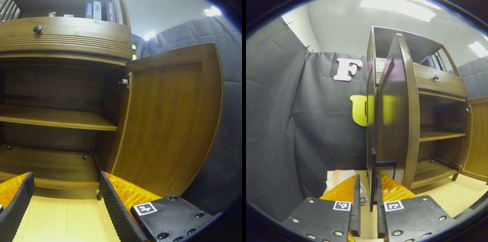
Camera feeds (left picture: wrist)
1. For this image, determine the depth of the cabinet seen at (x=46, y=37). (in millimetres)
249
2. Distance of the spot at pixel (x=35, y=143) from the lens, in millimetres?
614
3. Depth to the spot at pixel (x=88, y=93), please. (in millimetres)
647
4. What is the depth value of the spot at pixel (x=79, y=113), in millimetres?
550
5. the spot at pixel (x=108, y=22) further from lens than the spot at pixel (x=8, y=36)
yep
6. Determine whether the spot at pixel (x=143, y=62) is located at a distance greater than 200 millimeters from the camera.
yep
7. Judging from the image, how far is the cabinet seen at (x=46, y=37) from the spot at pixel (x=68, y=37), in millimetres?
59
